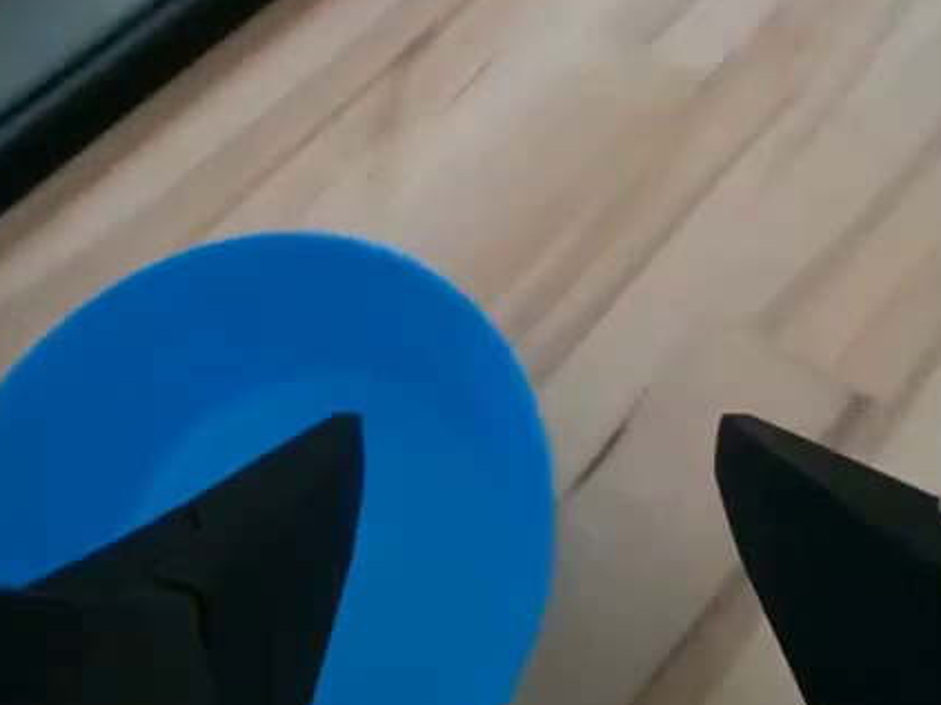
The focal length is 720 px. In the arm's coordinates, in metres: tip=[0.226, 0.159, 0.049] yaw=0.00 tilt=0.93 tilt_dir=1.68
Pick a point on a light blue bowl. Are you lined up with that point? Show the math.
Light blue bowl: pixel (207, 421)
Going straight down, the gripper lands at: (565, 561)
Error right in the image: about -0.083 m
Error up in the image: about 0.031 m
Image right, in the arm's axes = (cos(yaw), sin(yaw)) = (cos(0.00), sin(0.00)) = (1.000, 0.000)
Image up, in the arm's axes = (-sin(yaw), cos(yaw)) = (0.000, 1.000)
Move = error right * image right + error up * image up = -0.083 * (1.000, 0.000) + 0.031 * (0.000, 1.000) = (-0.083, 0.031) m
New position = tip + move = (0.226, 0.159) + (-0.083, 0.031) = (0.143, 0.190) m
Distance to move = sqrt((-0.083)^2 + 0.031^2) = 0.089 m
Lined up (within 0.02 m)? 0.089 >= 0.02, so no
